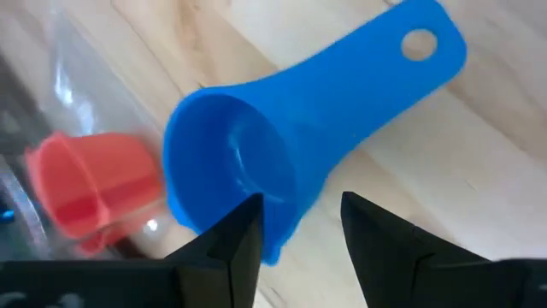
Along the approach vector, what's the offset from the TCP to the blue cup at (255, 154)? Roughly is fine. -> 6 centimeters in the pointing direction.
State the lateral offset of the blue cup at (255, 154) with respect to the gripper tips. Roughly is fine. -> Approximately 2 centimeters to the left.
